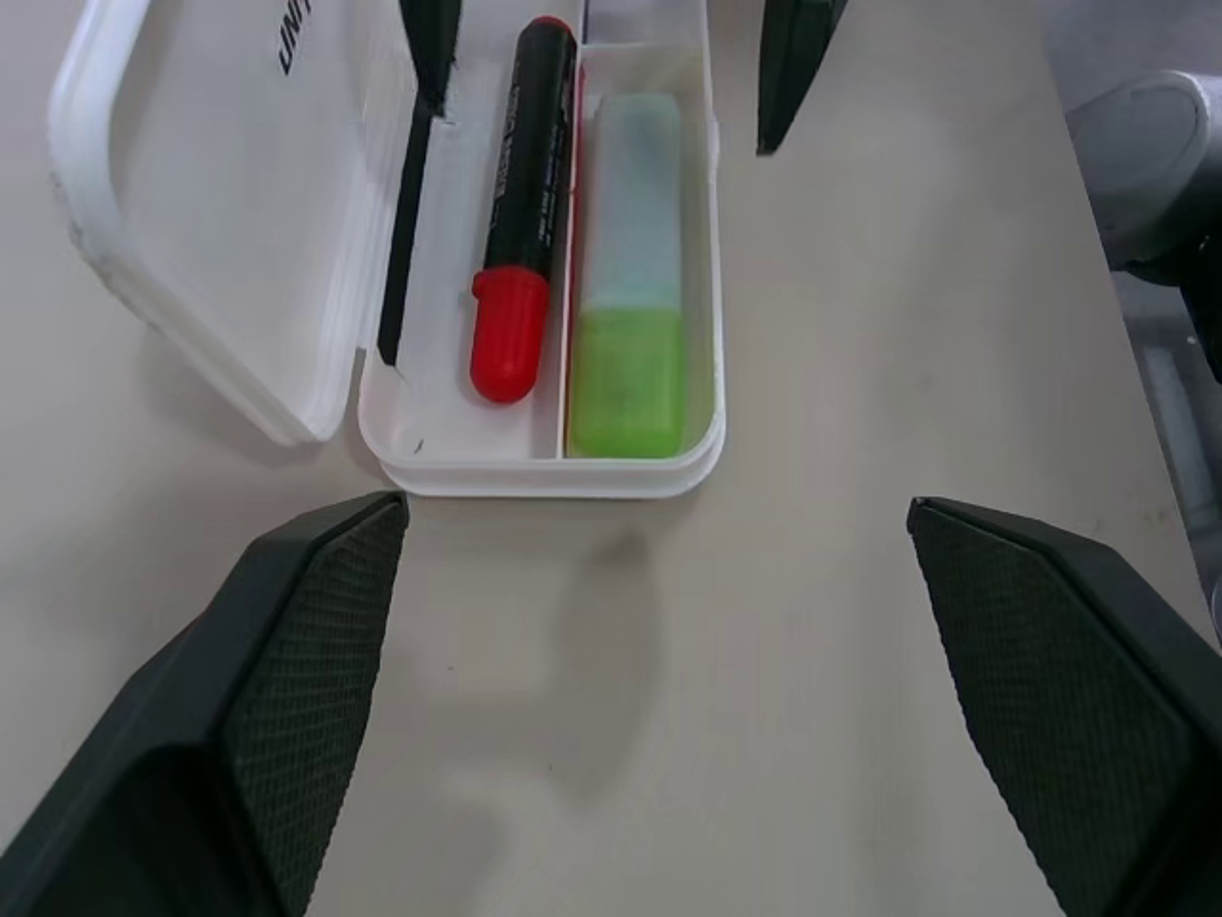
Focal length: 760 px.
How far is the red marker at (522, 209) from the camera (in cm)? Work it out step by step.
Actual size ~ 2.0 cm
Edge pixels: (493, 205), (564, 217)
Apparent size = sqrt((564 - 493)**2 + (217 - 205)**2) = 72 px
Depth = focal length * actual size / apparent size = 760 * 2.0 / 72 = 21.1 cm
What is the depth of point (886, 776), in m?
0.15
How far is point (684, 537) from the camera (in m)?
0.18
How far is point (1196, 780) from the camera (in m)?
0.06
